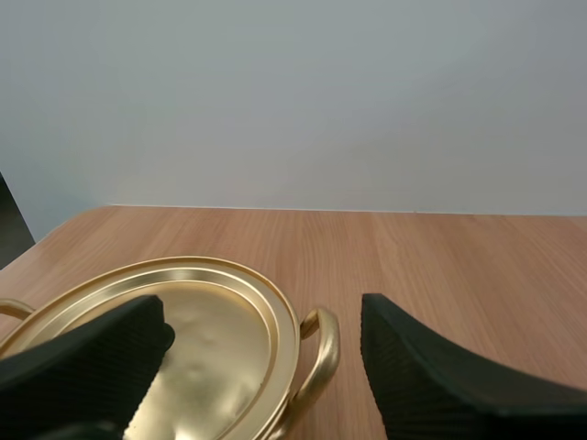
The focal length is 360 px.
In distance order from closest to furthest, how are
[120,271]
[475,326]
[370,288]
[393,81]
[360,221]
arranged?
[120,271] → [475,326] → [370,288] → [393,81] → [360,221]

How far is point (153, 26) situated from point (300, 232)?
0.961 feet

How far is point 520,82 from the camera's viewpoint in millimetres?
407

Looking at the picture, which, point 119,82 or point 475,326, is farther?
point 119,82

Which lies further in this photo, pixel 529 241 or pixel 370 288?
pixel 529 241

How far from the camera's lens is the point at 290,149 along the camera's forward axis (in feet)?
1.52

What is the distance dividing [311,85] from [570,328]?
356mm

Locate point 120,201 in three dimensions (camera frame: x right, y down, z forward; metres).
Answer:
(-0.265, -0.027, 0.525)

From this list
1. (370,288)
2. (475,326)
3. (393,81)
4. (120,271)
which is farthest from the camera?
(393,81)

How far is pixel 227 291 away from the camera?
246 millimetres

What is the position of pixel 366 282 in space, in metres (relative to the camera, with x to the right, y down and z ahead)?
(0.068, 0.065, 0.366)

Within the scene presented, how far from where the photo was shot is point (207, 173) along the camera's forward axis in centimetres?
49.0

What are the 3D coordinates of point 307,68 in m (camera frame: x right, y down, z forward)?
(0.009, -0.175, 0.412)

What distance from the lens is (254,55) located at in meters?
0.41

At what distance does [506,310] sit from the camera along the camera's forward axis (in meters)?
0.33

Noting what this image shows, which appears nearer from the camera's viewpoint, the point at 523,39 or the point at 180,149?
the point at 523,39

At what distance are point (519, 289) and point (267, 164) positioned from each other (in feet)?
1.06

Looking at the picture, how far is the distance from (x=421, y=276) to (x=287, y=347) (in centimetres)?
22.4

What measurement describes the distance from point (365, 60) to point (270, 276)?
0.27 metres

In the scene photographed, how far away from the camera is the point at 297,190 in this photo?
1.621ft

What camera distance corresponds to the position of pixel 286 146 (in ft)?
1.52

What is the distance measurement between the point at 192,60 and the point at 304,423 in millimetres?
391

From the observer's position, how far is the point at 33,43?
41.6 centimetres
